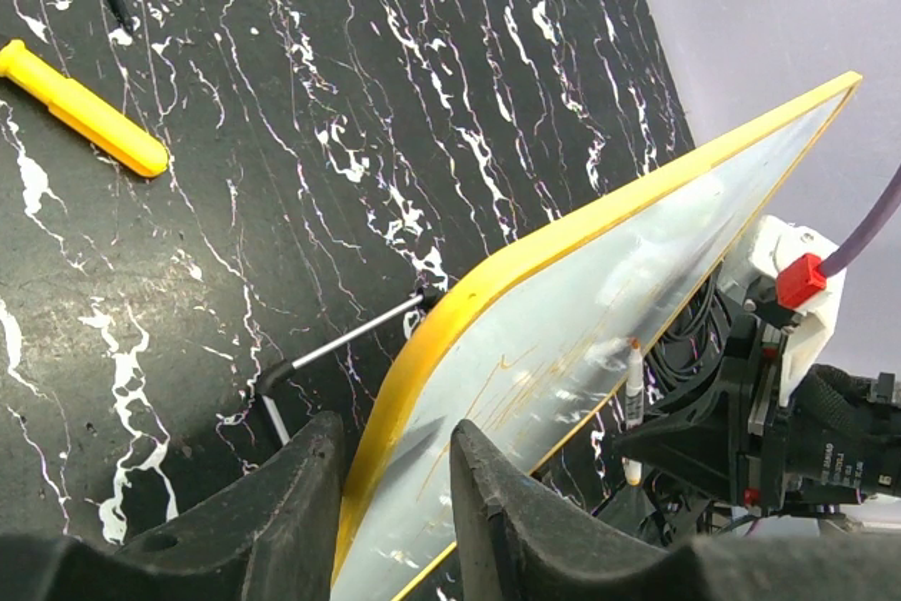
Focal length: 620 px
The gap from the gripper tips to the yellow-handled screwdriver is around 9.8 inches.
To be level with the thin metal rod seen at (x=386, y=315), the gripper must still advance 7.7 inches.
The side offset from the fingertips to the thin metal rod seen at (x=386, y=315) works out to 0.3 inches left.
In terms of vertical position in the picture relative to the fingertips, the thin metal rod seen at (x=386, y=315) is further up.
